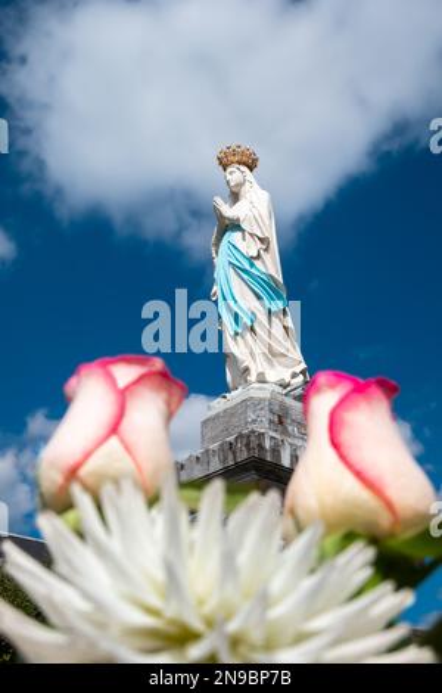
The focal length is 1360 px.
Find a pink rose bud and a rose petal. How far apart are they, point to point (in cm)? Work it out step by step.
Pink rose bud: pixel (357, 462), depth ≈ 44.3 cm
Rose petal: pixel (380, 451), depth ≈ 44.4 cm
Gap in the image plane ≈ 0.8 cm
Depth gap = 44.4 - 44.3 = 0.1 cm
Straight-line distance = √(gap in the image plane² + depth gap²) = √(0.8² + 0.1²) = 0.8 cm
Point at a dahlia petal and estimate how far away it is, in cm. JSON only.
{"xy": [111, 550], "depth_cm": 41.2}
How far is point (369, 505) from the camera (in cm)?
43.9
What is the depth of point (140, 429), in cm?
45.2
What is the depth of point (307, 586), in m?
0.41
